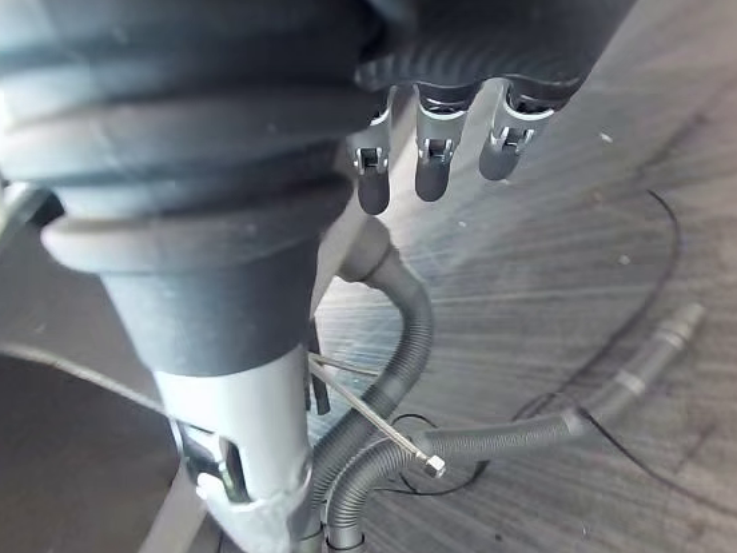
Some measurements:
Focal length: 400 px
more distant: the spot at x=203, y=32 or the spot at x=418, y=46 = spot at x=418, y=46
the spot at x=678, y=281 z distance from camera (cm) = 61
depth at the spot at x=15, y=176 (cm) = 8
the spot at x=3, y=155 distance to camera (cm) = 8
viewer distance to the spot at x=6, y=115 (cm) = 8
